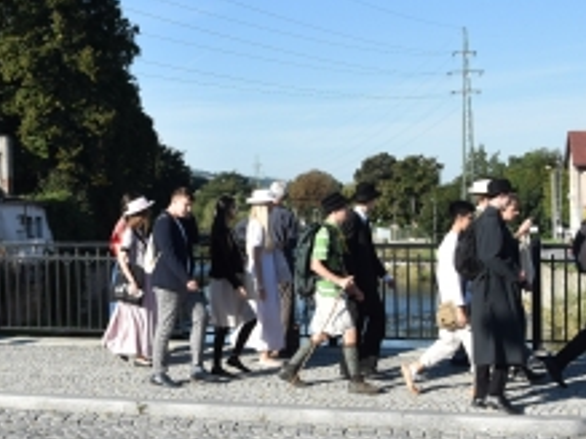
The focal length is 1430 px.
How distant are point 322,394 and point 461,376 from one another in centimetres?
176

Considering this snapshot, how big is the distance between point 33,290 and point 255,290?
159 inches

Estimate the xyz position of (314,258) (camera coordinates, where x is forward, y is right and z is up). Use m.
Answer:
(12.08, 0.17, -0.33)

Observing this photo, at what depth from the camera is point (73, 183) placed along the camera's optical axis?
56991 mm

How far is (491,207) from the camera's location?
11.4 m

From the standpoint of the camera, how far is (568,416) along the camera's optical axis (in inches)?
435

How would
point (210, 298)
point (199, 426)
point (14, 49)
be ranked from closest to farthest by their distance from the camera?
point (199, 426) → point (210, 298) → point (14, 49)

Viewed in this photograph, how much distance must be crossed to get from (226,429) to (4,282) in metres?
7.01

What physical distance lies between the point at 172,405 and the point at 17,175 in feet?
157

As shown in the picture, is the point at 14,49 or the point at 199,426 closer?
the point at 199,426

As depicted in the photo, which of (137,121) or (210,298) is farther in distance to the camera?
(137,121)

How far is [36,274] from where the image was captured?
666 inches

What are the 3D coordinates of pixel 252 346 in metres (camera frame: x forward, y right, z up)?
(15.69, -0.44, -1.40)

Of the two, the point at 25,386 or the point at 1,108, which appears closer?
the point at 25,386

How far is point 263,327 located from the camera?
14130mm

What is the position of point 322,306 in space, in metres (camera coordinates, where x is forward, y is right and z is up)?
(12.19, 0.25, -0.74)

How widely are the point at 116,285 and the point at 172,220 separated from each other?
65.0 inches

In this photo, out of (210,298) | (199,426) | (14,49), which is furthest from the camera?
(14,49)

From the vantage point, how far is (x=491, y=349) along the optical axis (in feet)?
36.6

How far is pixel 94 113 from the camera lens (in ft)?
182

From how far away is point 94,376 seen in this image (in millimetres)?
13670

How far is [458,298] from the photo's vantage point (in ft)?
40.7

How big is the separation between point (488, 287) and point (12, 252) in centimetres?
769
